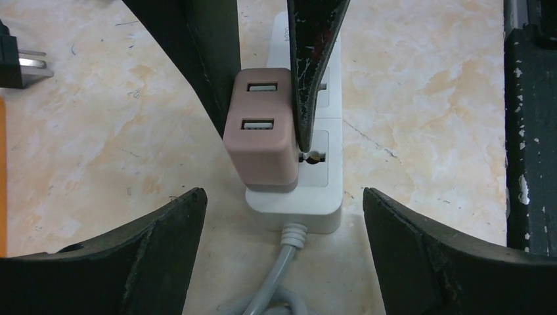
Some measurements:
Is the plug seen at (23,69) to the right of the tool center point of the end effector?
Nope
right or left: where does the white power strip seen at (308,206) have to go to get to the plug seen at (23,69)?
Left
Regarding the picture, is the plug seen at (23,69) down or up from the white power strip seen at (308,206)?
Up
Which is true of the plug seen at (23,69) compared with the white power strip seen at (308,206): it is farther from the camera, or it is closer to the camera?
Farther
